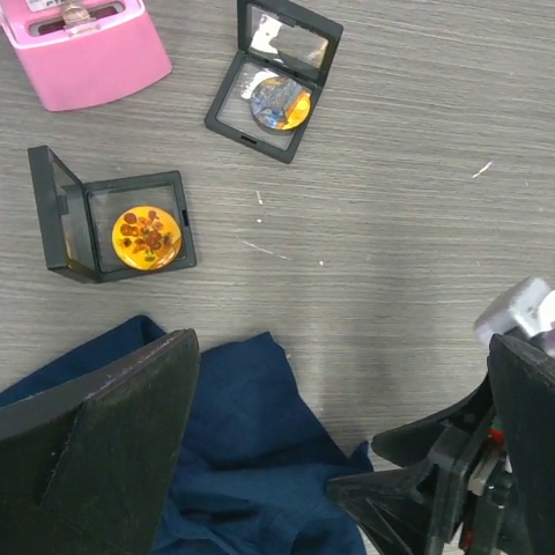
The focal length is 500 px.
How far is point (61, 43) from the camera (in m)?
0.295
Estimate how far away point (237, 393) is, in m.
0.325
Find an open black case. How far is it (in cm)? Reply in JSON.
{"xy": [80, 226], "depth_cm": 32.7}
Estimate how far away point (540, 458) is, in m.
0.107
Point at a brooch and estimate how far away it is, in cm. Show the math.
Position in the image: (147, 237)
Opposite edges: (111, 238), (182, 238)
Size in pixels = 182 - 111 = 71 px
Physical size: about 4.5 cm
Distance from the camera = focal length * physical size / size in pixels = 500 * 4.5 / 71 = 31.7 cm
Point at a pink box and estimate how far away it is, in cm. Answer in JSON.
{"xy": [80, 46], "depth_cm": 30.3}
